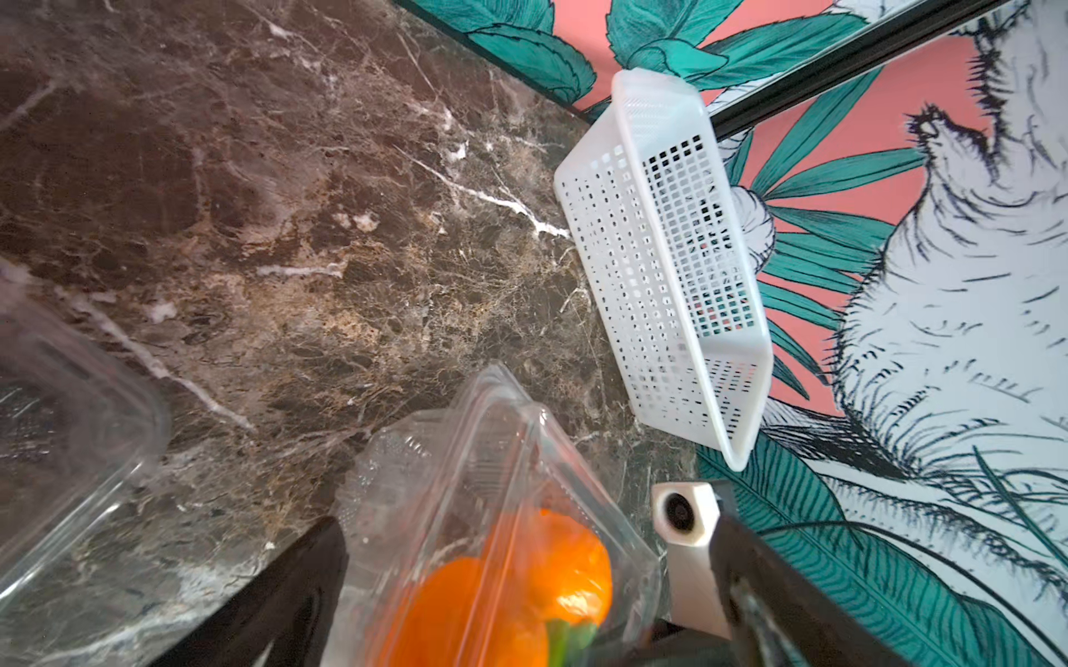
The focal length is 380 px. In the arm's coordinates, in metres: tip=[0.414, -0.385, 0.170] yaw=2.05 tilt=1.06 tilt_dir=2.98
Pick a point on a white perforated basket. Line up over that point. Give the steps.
White perforated basket: at (643, 188)
Spot straight below the gripper: (315, 492)
Error right in the picture ≈ 0.168 m
Error up in the picture ≈ 0.200 m
Picture right, in the arm's axes = (cos(yaw), sin(yaw)) = (cos(2.05), sin(2.05)) = (-0.461, 0.887)
Picture up, in the arm's axes = (-sin(yaw), cos(yaw)) = (-0.887, -0.461)
Move = error right * picture right + error up * picture up = 0.168 * (-0.461, 0.887) + 0.200 * (-0.887, -0.461) = (-0.255, 0.057) m
Goal = tip + move = (0.414, -0.385) + (-0.255, 0.057) = (0.159, -0.328) m
Distance to move = sqrt((-0.255)^2 + 0.057^2) = 0.261 m
Lined up to begin with (within 0.02 m)? 0.261 >= 0.02, so no
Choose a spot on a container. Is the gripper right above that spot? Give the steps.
Container: at (83, 418)
Spot straight below the gripper: (315, 492)
Error right in the picture ≈ -0.086 m
Error up in the picture ≈ 0.031 m
Picture right, in the arm's axes = (cos(yaw), sin(yaw)) = (cos(2.05), sin(2.05)) = (-0.461, 0.887)
Picture up, in the arm's axes = (-sin(yaw), cos(yaw)) = (-0.887, -0.461)
Move = error right * picture right + error up * picture up = -0.086 * (-0.461, 0.887) + 0.031 * (-0.887, -0.461) = (0.012, -0.091) m
Goal = tip + move = (0.414, -0.385) + (0.012, -0.091) = (0.426, -0.476) m
Distance to move = sqrt(0.012^2 + (-0.091)^2) = 0.092 m
Lined up (within 0.02 m)? 0.092 >= 0.02, so no
